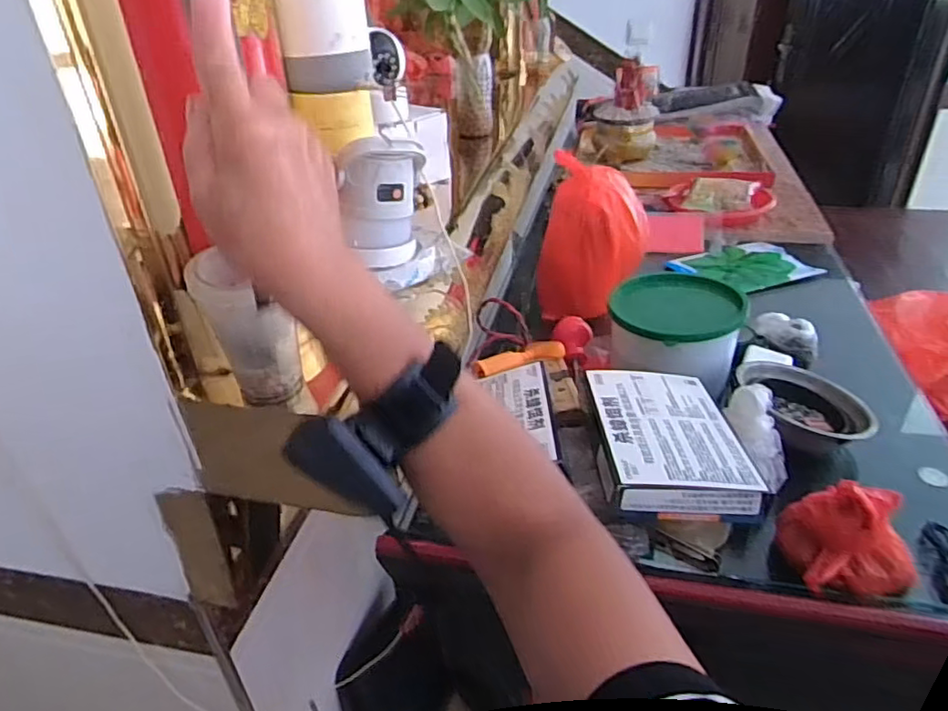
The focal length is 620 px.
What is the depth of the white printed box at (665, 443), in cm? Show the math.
Endpoints: (600, 476), (762, 477)
Physical size: about 13.6 cm
Apparent size = sqrt((762 - 600)^2 + (477 - 476)^2) = 162 px
Depth = focal length * physical size / apparent size = 620 * 13.6 / 162 = 52.0 cm
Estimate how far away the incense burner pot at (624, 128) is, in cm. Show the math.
Endpoints: (612, 100), (613, 164)
Physical size: about 14.0 cm
Apparent size = sqrt((613 - 612)^2 + (164 - 100)^2) = 64 px
Depth = focal length * physical size / apparent size = 620 * 14.0 / 64 = 135.6 cm
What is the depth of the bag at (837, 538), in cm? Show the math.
Endpoints: (774, 542), (905, 542)
Physical size: about 10.0 cm
Apparent size = 905 - 774 = 131 px
Depth = focal length * physical size / apparent size = 620 * 10.0 / 131 = 47.3 cm
